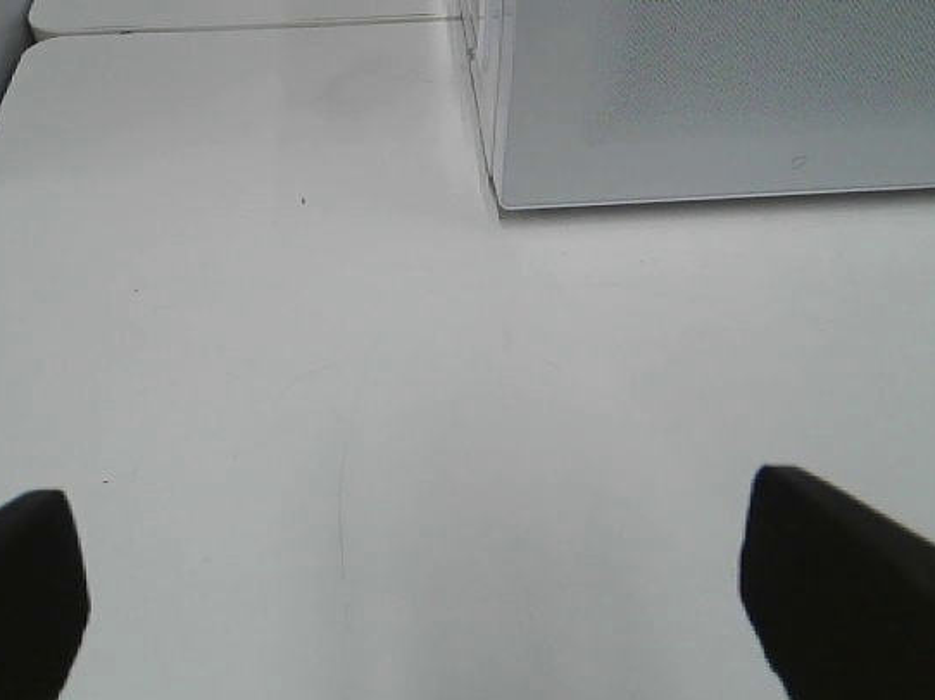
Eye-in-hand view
how much the gripper must go left-right, up-down and front-back for touching the microwave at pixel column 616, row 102? Use mm. Roughly is fine. Use a full sentence.
I can touch the microwave with my fingertips by moving 116 millimeters to the right, 46 millimeters up and 393 millimeters forward.

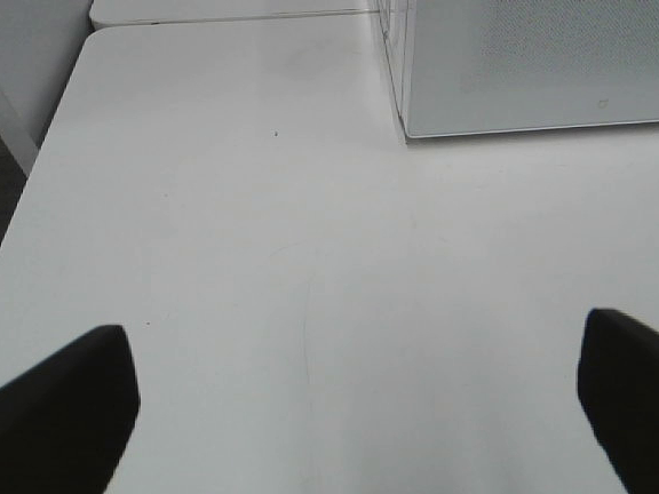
how much the gripper must go left-right, up-down and front-back for touching the microwave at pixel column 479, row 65? Use mm. Roughly is fine. Use a full sentence.
I can touch the microwave with my fingertips by moving 106 millimeters to the right, 48 millimeters up and 395 millimeters forward.

